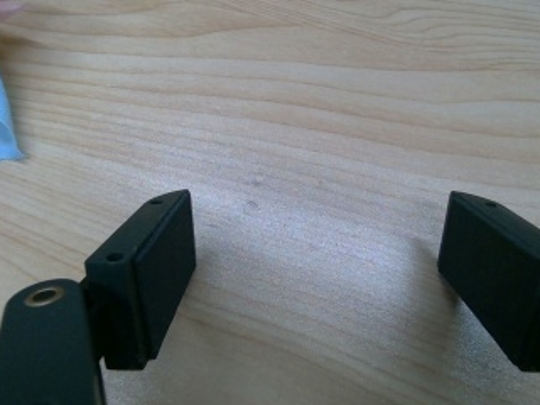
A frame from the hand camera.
<question>How far does the surface at 363,140 sit from the surface at 27,162?</question>
<answer>about 11.2 cm</answer>
<question>Distance of the surface at 392,53 relative to the surface at 402,230?</question>
<answer>about 7.7 cm</answer>
<question>closer one? the surface at 363,140 / the surface at 17,56</question>
<answer>the surface at 363,140</answer>
<question>Based on this photo, what's the distance between the surface at 17,56 and the surface at 139,83?</question>
<answer>about 5.3 cm</answer>
<question>the depth at the surface at 213,233?</question>
<answer>about 10.9 cm</answer>
<question>From the camera, how far is the surface at 392,53?</question>
<answer>about 14.3 cm</answer>
<question>Tell me how far into the scene the surface at 139,83 sits, measured from the camera.</question>
<answer>about 13.9 cm</answer>
<question>Estimate how far from the lens the surface at 27,162 is.</question>
<answer>about 12.4 cm</answer>
